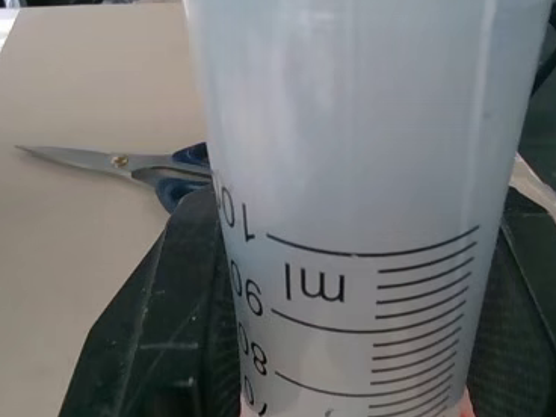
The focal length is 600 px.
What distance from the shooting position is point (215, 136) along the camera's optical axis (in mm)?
63

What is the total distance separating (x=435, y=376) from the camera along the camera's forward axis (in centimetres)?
7.3

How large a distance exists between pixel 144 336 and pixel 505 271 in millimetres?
41

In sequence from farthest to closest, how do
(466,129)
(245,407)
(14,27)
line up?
(14,27) > (245,407) > (466,129)

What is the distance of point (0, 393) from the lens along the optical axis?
0.250 m

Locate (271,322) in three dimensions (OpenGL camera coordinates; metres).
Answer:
(-0.001, -0.013, -0.070)

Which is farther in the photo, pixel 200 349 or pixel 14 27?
pixel 14 27

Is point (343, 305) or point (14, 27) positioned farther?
point (14, 27)

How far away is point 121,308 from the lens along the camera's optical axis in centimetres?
6.6

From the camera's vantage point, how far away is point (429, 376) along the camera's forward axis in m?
0.072

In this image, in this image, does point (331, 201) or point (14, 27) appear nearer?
point (331, 201)

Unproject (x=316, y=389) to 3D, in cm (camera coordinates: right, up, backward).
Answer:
(0.5, -2.1, -7.3)

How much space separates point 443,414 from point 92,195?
11.31 inches

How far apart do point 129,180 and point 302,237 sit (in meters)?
0.298

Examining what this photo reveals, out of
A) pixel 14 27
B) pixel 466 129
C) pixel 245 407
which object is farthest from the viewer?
pixel 14 27

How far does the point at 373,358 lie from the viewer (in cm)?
6.8

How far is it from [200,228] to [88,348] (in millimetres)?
20

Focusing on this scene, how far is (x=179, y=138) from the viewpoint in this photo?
369 millimetres

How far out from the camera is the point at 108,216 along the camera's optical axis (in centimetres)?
32.4

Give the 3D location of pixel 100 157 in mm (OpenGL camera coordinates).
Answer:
(-105, 30, -355)

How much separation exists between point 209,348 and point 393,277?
2.0 cm

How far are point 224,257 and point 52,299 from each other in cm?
23.8

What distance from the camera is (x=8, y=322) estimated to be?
0.277m
